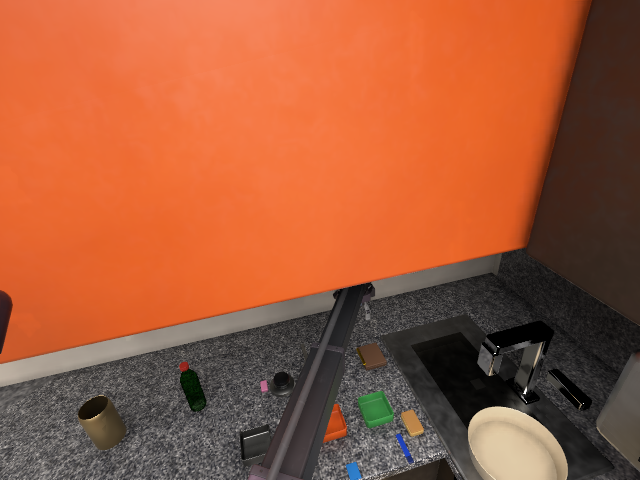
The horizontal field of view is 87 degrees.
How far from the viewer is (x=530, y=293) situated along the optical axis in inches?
62.65

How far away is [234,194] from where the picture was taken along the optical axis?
0.554 m

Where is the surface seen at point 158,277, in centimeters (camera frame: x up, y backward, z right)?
(-6.5, -58.6, -27.8)

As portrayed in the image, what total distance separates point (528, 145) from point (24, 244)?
0.880 meters

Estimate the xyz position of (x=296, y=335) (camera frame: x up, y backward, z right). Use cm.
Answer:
(-44.1, -157.0, -10.9)

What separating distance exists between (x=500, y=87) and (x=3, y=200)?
790 millimetres

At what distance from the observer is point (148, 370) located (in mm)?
1451

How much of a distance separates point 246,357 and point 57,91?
1256 millimetres

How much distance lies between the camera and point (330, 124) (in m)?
0.542

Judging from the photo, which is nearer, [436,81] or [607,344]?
[436,81]

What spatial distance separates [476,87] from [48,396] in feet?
5.935

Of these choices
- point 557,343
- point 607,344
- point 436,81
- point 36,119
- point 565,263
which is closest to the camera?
point 36,119

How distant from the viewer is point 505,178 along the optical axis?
68.2cm

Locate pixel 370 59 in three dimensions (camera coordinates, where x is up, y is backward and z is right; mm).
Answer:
(272, -513, 76)

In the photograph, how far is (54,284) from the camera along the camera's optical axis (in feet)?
1.789

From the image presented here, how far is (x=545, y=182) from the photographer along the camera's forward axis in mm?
684

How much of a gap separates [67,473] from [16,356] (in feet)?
2.682

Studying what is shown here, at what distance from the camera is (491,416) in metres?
1.132

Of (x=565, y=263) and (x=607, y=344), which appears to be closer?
(x=565, y=263)

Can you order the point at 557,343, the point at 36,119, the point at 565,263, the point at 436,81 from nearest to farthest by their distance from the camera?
the point at 36,119, the point at 436,81, the point at 565,263, the point at 557,343

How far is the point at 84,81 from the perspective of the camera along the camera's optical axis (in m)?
0.436

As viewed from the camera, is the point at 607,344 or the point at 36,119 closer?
the point at 36,119

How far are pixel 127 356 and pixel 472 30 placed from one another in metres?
1.707
